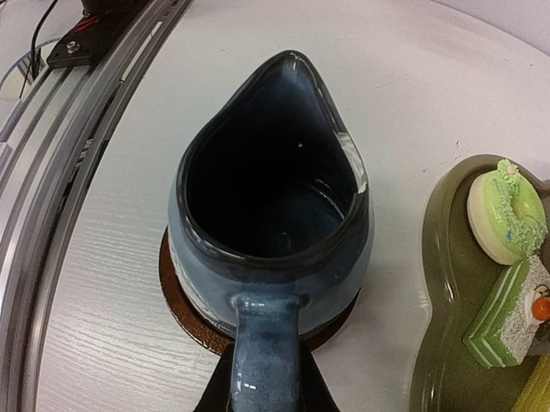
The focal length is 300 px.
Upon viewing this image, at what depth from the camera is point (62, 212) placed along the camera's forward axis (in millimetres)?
171

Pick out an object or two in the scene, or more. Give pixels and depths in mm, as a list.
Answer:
- brown coaster (181, 308): 140 mm
- small blue pot (270, 196): 138 mm

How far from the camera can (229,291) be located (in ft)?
0.24

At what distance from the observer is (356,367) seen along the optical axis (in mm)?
137

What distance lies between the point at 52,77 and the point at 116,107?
3.71 inches

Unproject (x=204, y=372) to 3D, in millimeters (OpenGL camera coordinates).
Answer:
(-33, -86, -134)

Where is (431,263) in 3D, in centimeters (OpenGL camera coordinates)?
(9.7, -3.4, -15.6)

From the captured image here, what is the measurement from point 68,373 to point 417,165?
26.8 cm

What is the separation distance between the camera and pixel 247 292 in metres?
0.07

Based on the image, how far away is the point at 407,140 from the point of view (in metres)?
0.20

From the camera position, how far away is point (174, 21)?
266 mm

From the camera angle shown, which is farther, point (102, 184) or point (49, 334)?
point (102, 184)

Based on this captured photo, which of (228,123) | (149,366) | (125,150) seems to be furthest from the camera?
(125,150)

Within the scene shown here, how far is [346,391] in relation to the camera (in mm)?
132

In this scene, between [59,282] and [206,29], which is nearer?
[59,282]

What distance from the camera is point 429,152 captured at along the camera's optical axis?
0.20m

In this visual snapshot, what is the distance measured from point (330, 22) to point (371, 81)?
0.10 meters

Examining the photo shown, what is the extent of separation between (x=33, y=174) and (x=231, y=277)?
0.19 m
